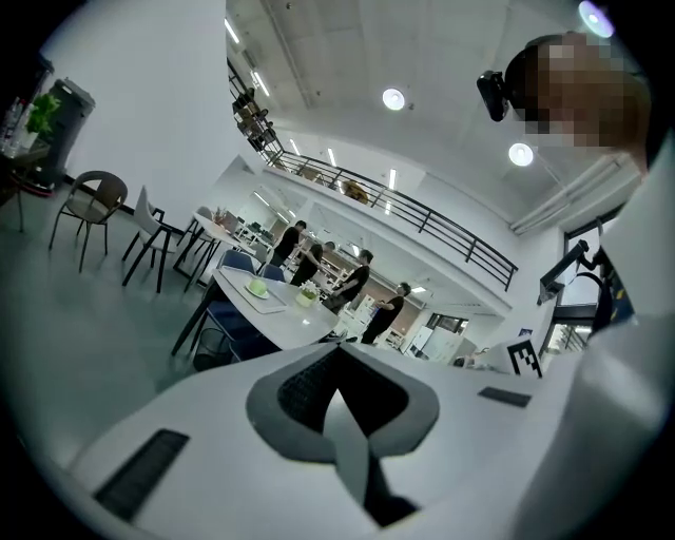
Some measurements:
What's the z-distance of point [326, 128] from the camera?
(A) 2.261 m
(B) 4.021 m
B

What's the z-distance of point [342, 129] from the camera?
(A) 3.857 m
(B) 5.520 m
A

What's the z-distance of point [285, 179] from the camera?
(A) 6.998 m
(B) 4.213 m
B

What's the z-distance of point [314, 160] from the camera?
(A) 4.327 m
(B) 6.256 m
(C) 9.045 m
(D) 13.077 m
A

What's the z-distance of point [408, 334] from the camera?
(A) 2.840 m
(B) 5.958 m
B

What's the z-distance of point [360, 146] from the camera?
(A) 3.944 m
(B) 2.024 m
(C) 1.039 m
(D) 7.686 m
A

